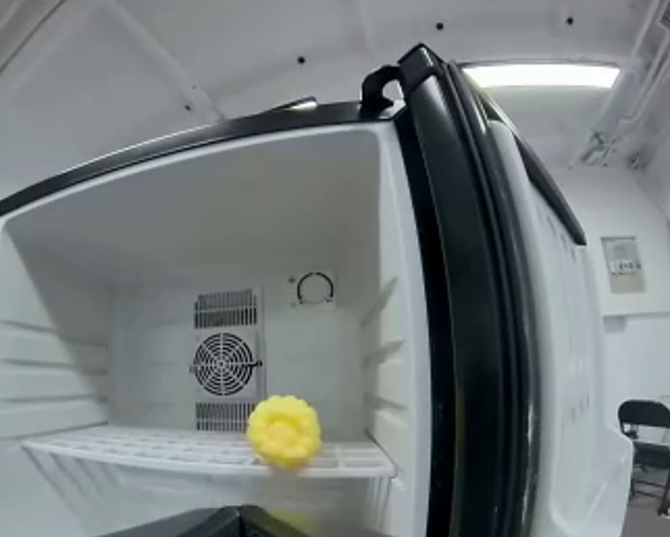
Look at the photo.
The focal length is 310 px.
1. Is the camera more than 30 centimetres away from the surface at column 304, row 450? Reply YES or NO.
NO
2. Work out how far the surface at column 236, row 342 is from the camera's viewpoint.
38.6 centimetres or so.
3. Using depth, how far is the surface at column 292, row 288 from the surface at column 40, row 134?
My estimate is 345.6 centimetres.
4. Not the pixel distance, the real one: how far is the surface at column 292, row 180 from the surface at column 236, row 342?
About 22.4 centimetres apart.
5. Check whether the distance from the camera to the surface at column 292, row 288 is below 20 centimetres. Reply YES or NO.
NO
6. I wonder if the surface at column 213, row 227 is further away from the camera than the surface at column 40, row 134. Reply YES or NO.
NO
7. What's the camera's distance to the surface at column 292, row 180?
Its depth is about 27.4 centimetres.
